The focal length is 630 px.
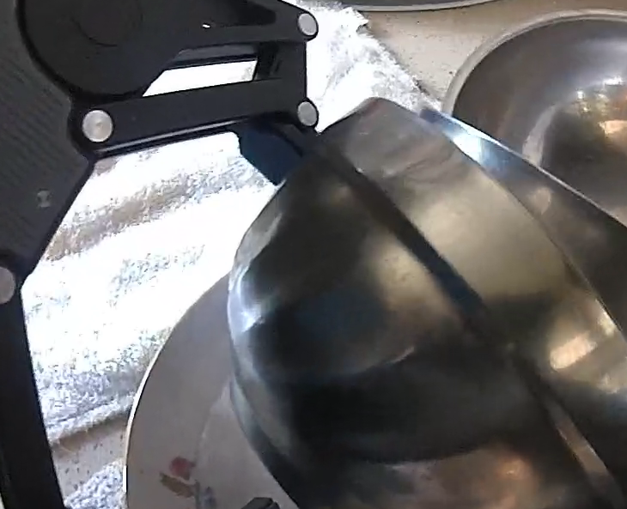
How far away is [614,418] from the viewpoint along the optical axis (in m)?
0.092

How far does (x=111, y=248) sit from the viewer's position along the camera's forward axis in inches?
10.58

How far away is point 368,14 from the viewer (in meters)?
0.390

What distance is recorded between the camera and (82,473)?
0.212 m

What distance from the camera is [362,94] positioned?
32.8 cm

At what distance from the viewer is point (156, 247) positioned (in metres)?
0.267

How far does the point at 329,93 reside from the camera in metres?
0.332

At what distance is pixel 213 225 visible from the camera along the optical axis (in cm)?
27.0
